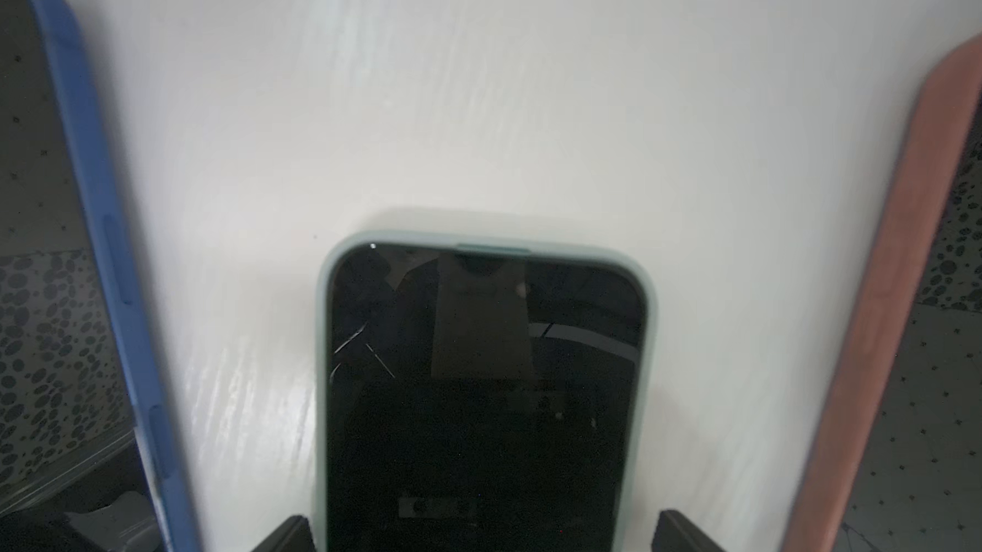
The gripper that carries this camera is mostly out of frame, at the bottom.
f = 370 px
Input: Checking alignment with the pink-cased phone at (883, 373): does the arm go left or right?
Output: Hmm, right.
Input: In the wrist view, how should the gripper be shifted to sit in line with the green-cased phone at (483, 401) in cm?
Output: The offset is 0.0 cm to the right and 3.5 cm up.
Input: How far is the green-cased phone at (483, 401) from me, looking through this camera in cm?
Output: 8.6 cm from the camera.
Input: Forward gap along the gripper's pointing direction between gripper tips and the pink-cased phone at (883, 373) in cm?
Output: Around 1.0 cm to go.
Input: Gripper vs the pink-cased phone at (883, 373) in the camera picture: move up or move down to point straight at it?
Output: Should be up.
